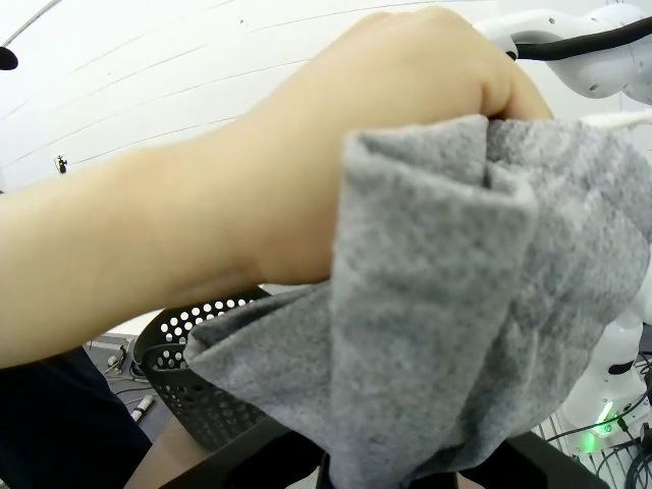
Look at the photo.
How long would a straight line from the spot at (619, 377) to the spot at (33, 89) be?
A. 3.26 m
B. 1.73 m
A
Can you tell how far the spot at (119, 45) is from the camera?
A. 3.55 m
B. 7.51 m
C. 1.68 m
C
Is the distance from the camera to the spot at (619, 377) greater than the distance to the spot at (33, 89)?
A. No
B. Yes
A
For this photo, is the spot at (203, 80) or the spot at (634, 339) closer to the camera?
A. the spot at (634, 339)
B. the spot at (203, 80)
A
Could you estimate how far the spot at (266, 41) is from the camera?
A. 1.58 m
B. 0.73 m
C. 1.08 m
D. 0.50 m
A
